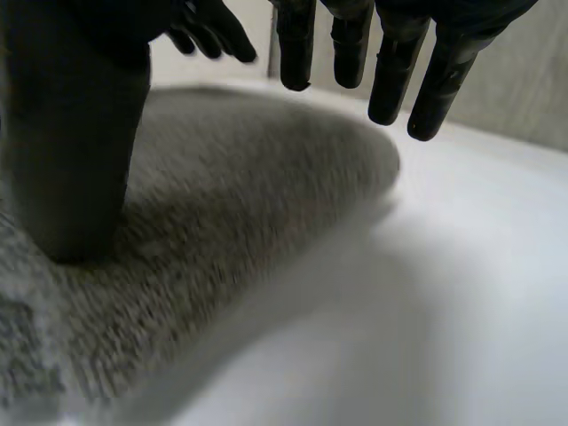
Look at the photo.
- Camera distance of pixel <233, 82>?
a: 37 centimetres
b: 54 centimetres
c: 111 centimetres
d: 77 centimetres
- d: 77 centimetres
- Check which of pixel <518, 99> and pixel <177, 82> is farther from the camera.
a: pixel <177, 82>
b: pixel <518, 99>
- a: pixel <177, 82>
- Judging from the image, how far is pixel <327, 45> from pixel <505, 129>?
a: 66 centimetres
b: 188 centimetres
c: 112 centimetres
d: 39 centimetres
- d: 39 centimetres
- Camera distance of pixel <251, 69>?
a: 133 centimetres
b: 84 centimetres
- b: 84 centimetres
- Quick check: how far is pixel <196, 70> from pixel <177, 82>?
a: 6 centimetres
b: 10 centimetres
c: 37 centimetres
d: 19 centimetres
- a: 6 centimetres
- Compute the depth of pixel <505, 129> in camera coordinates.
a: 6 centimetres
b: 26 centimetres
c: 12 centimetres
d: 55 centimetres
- d: 55 centimetres
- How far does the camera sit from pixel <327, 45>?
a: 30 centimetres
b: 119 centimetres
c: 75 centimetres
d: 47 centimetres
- c: 75 centimetres
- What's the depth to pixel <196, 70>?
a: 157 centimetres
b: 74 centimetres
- b: 74 centimetres
